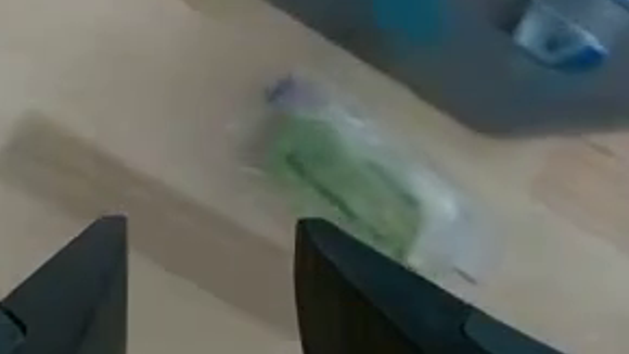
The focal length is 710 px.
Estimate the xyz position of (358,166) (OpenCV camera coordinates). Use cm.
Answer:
(1.0, -0.3, 18.6)

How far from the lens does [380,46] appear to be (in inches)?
7.22

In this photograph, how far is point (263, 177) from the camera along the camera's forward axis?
183 millimetres

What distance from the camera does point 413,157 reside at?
0.647 feet

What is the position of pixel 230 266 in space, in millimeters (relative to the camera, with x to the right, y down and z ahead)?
(-21, 22, 178)

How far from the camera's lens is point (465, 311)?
80 mm

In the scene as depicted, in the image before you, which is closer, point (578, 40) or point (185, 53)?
point (578, 40)

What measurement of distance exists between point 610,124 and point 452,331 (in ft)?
0.350

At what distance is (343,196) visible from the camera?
0.599ft

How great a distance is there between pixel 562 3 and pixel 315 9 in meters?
0.065

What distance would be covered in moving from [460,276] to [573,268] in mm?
33

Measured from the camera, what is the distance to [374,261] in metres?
0.092

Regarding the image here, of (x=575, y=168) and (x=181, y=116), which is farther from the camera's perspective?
(x=575, y=168)

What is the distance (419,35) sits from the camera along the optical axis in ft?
0.549

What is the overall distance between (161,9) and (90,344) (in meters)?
0.125

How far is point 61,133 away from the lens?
16.7 cm

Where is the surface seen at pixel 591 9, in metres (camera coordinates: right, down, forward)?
(0.046, -0.029, 0.130)

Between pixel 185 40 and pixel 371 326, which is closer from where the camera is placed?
pixel 371 326

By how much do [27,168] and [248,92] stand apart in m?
0.060

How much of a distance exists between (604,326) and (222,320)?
0.339 feet

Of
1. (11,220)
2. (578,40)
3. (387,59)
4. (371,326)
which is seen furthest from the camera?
(387,59)

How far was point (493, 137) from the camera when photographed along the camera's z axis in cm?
20.5

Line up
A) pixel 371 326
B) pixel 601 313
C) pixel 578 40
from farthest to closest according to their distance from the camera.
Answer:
1. pixel 601 313
2. pixel 578 40
3. pixel 371 326
